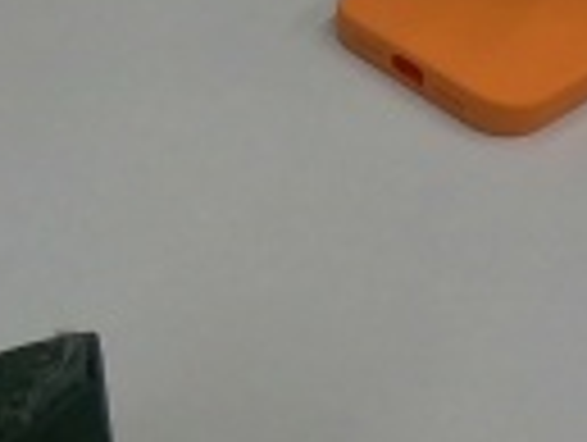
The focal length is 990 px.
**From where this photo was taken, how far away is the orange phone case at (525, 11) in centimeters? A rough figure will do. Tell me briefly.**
Roughly 29 centimeters from the viewpoint.

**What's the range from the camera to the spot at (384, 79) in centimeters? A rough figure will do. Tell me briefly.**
Roughly 28 centimeters from the viewpoint.

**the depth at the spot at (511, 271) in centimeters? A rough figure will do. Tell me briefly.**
Its depth is about 22 centimeters.

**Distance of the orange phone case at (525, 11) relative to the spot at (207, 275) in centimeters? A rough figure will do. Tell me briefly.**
Approximately 13 centimeters.

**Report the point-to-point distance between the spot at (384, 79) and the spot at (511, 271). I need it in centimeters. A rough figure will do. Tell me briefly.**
It's about 8 centimeters.

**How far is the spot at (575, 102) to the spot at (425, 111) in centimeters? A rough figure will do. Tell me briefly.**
My estimate is 4 centimeters.

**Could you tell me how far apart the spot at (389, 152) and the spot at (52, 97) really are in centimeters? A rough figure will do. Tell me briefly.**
Roughly 9 centimeters in a straight line.

